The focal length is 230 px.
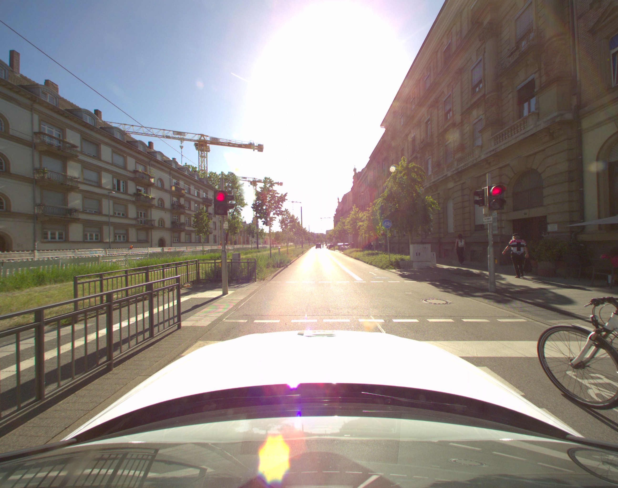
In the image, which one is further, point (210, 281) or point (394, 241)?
point (394, 241)

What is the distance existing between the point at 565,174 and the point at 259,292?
1309 cm

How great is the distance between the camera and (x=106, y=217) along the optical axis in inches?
1084

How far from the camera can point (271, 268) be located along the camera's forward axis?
1305 centimetres

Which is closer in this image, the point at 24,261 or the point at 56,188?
the point at 24,261

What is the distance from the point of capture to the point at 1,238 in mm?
18593

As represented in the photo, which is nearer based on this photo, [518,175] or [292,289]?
[292,289]

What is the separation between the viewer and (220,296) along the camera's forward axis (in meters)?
6.85

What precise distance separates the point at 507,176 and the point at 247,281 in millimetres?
14715

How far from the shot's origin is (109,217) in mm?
27803

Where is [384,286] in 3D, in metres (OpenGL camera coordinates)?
(2.56, -1.56, -8.35)

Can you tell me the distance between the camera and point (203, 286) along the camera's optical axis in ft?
28.8

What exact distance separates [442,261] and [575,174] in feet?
26.6

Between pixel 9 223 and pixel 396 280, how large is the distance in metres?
30.0

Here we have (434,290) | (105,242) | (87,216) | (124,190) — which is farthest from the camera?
(124,190)

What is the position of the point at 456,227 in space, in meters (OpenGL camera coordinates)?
(10.77, 1.09, -17.43)

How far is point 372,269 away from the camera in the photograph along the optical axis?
45.8 feet

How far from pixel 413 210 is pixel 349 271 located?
5.80 meters

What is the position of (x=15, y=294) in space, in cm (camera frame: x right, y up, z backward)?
(-1103, -189, -858)

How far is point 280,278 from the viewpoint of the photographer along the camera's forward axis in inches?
406

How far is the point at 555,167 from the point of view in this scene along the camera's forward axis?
9970mm

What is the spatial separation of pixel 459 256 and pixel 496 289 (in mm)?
7837

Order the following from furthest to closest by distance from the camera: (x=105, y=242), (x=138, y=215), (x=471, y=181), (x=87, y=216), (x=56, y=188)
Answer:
(x=138, y=215), (x=105, y=242), (x=87, y=216), (x=56, y=188), (x=471, y=181)
